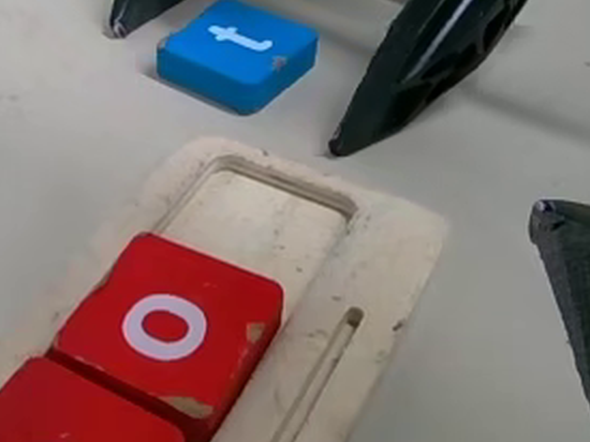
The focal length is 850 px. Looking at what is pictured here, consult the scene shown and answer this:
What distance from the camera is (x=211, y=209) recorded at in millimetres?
178

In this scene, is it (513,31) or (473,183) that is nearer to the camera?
(473,183)

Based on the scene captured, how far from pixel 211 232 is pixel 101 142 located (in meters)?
0.04

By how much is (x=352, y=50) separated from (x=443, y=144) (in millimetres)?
43

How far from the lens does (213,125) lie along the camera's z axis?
0.20 meters

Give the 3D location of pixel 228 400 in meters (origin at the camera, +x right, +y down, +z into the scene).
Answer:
(-0.011, 0.029, 0.137)

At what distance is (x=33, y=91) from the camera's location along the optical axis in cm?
20.5

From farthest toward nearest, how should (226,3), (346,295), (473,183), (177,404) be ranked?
(226,3) > (473,183) > (346,295) > (177,404)

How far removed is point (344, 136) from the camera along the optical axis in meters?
0.20

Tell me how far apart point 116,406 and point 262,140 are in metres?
0.09

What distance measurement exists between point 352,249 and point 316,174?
0.072ft

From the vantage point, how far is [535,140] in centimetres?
20.5

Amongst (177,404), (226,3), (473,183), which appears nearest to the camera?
(177,404)

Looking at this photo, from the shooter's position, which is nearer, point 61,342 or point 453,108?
point 61,342

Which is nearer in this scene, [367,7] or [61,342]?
[61,342]

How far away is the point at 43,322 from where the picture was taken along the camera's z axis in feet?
0.49

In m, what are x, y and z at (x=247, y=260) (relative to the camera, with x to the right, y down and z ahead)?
(-0.010, 0.008, 0.168)

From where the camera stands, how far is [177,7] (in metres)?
0.24

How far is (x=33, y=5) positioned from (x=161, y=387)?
0.463 feet

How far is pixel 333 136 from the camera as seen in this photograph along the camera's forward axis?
0.20 meters

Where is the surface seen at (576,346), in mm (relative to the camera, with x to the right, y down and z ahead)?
(31, 14, 100)

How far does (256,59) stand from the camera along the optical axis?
207mm

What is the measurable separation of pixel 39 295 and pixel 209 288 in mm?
35
